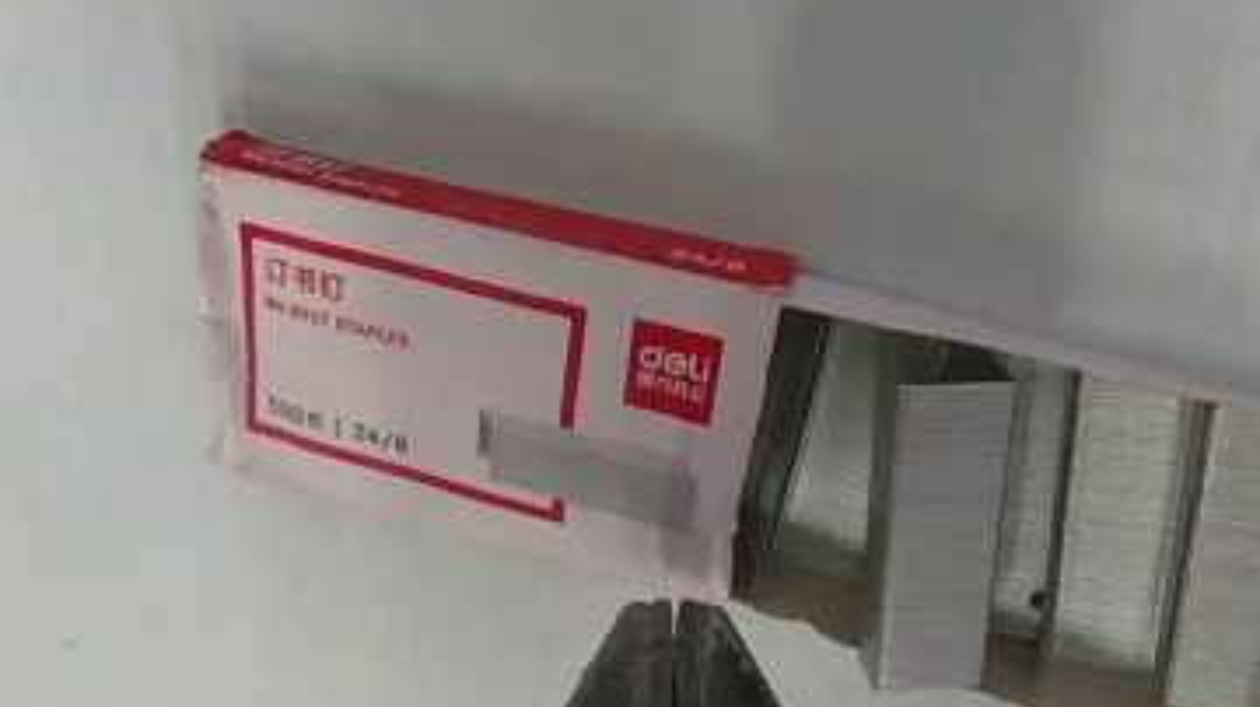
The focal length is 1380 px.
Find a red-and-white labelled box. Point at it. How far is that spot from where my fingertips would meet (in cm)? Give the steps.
Where the fingertips would meet: pixel (677, 628), depth: about 14.9 cm
Red-and-white labelled box: pixel (481, 362), depth: about 14.7 cm
Ahead = object depth - fingertip depth = 14.7 - 14.9 = -0.2 cm
Right of the fingertips: about -2.1 cm
Down from the fingertips: about -2.9 cm
Straight-line distance = sqrt(ahead^2 + right^2 + down^2) = sqrt((-0.2)^2 + (-2.1)^2 + (-2.9)^2) = 3.6 cm
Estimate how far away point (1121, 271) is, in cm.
13.4
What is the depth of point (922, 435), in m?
0.137
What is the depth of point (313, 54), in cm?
15.0
